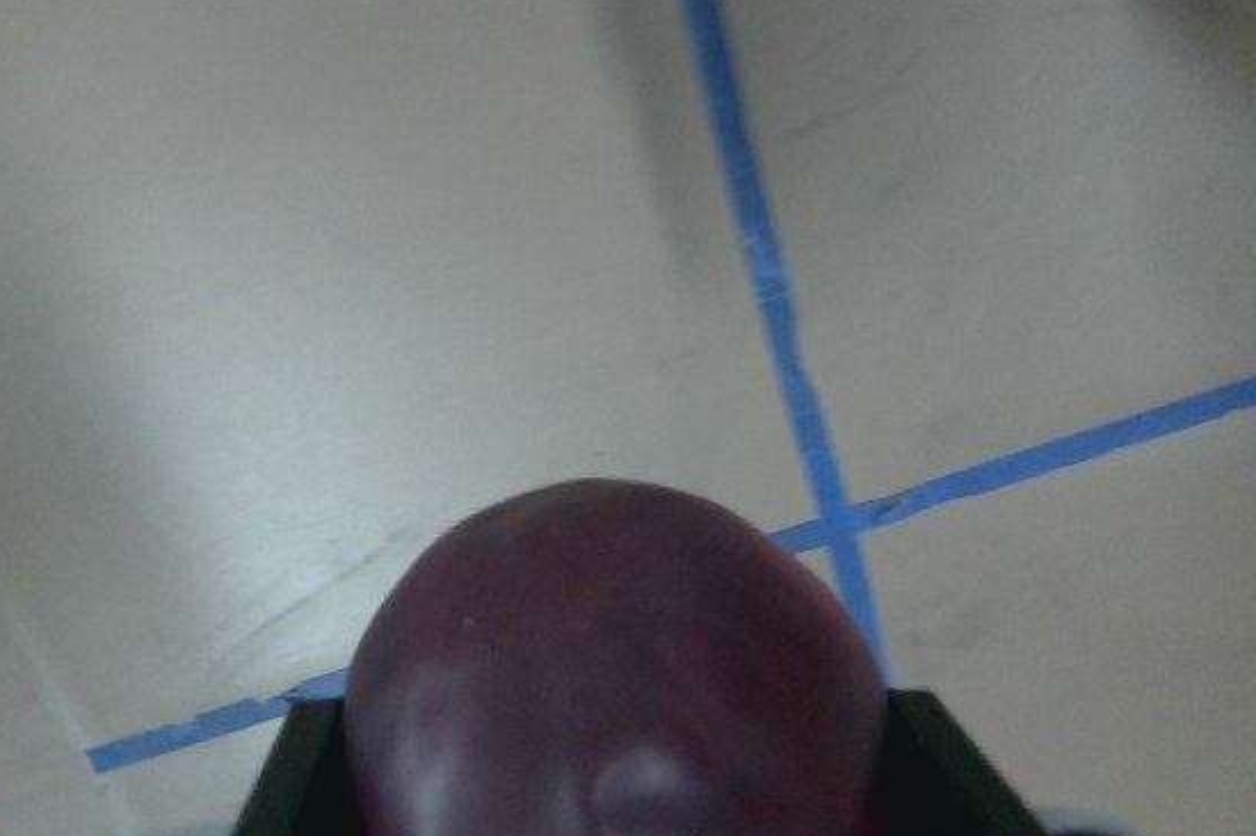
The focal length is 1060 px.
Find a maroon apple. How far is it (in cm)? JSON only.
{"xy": [613, 697], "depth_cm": 12.9}
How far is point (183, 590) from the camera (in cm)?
32.5
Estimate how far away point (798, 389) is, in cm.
31.1
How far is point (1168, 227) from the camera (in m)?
0.299
